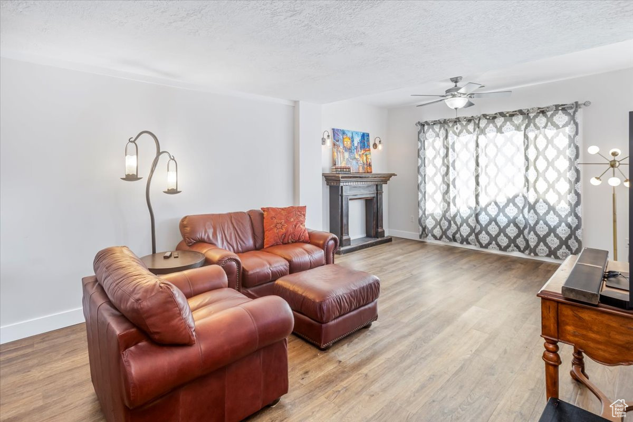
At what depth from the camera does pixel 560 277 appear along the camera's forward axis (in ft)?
5.30

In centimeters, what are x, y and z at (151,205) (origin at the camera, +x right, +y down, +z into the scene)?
(-173, -6, 340)

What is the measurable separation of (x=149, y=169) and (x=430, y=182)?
15.5 ft

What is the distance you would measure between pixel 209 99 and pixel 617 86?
5.16 m

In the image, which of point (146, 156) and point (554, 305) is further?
point (146, 156)

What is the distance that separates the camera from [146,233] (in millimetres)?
3445

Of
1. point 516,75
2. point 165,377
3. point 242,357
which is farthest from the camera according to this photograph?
point 516,75

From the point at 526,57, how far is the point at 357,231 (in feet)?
12.9

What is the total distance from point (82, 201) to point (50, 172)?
34 cm

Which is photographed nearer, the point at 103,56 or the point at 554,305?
the point at 554,305

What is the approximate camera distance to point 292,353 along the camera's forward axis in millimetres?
2434

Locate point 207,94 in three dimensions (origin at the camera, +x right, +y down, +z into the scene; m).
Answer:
(-1.28, -1.37, 3.81)

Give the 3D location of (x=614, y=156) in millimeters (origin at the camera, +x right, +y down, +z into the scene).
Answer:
(3612, -662, 3924)

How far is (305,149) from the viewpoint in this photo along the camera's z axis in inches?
188

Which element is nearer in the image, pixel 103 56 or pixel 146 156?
pixel 103 56

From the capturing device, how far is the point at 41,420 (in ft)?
5.88

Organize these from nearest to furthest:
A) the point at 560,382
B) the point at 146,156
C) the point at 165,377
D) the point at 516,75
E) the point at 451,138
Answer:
1. the point at 165,377
2. the point at 560,382
3. the point at 146,156
4. the point at 516,75
5. the point at 451,138

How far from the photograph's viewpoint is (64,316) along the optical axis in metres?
2.97

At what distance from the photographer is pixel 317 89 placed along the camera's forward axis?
13.0 feet

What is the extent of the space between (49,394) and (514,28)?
3884 millimetres

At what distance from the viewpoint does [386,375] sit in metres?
2.15

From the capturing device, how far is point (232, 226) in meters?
3.78

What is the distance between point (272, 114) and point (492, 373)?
3790 millimetres
